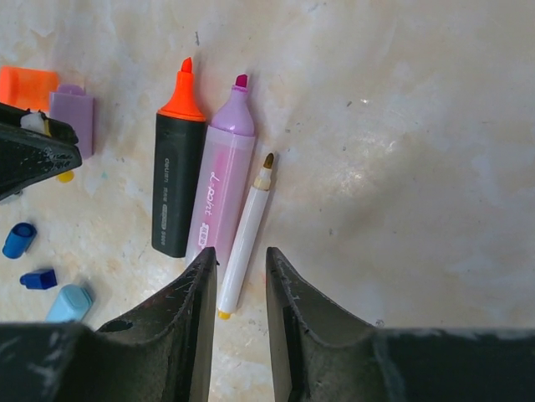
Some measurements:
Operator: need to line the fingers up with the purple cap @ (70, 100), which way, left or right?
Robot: left
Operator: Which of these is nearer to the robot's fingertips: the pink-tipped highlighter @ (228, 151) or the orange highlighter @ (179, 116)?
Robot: pink-tipped highlighter
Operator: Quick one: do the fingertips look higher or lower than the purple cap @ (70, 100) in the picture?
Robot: lower
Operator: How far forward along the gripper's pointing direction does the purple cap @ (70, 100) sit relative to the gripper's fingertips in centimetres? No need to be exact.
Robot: 10
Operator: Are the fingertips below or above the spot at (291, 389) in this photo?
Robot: above
